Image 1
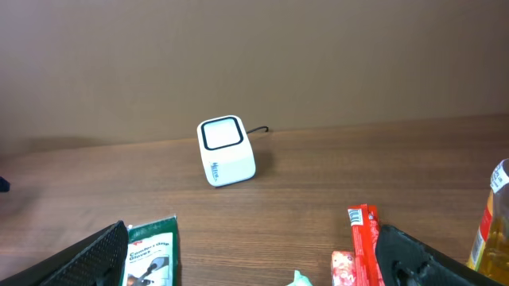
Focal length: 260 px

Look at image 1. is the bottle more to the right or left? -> right
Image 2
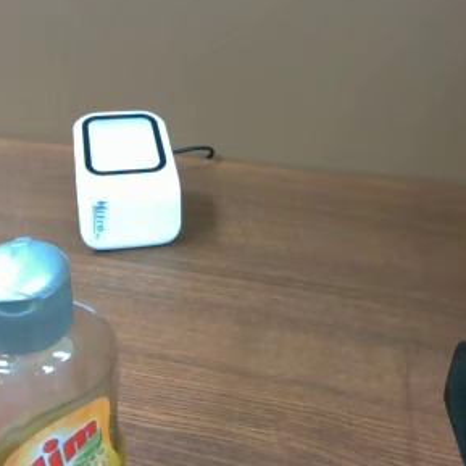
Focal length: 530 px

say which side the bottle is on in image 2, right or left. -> left
